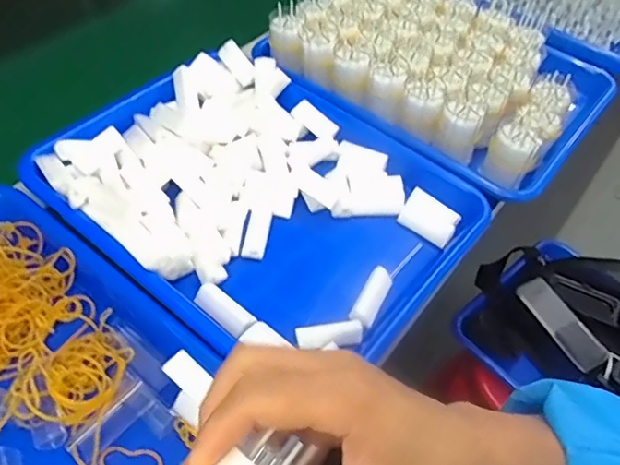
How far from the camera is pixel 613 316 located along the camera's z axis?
71.6 cm

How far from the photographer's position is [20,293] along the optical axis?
0.38 m

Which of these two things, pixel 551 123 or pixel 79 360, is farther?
pixel 551 123

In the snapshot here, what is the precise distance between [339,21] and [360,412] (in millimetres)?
439

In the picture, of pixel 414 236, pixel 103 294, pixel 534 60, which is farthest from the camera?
pixel 534 60

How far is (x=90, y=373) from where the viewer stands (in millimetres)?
353

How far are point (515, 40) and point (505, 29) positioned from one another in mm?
18

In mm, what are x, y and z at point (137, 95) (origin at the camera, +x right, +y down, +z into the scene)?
(-165, -131, 515)

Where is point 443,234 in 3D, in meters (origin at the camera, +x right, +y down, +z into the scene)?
(0.109, 0.002, 0.442)

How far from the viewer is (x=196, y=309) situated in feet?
1.23

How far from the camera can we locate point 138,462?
33.0cm

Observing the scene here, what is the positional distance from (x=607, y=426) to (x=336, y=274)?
22.0 cm

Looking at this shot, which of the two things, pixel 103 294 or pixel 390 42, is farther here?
pixel 390 42

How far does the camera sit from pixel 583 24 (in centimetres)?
66.5

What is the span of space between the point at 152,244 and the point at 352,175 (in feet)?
0.61

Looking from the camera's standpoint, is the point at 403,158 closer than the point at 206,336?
No

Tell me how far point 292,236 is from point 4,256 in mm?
219

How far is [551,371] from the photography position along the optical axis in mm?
665

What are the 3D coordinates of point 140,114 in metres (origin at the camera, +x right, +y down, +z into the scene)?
(-0.159, -0.110, 0.506)

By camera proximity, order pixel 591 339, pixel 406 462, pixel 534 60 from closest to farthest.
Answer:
pixel 406 462 → pixel 534 60 → pixel 591 339

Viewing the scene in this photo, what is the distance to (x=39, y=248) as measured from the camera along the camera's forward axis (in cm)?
41.7

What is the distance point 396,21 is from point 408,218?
227 mm

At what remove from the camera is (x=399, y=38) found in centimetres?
53.8
